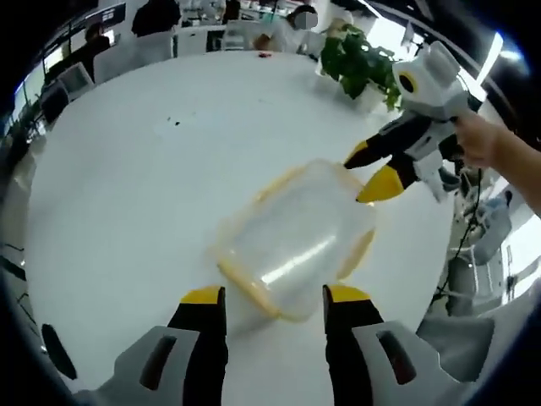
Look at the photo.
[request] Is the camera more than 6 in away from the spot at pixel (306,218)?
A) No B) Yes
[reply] B
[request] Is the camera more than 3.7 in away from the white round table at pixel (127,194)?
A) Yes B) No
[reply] A
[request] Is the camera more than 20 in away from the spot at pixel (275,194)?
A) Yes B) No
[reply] B
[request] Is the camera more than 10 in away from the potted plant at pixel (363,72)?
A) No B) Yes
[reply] B
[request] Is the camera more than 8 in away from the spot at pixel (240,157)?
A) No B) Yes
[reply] B
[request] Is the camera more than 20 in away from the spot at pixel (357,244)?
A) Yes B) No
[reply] B
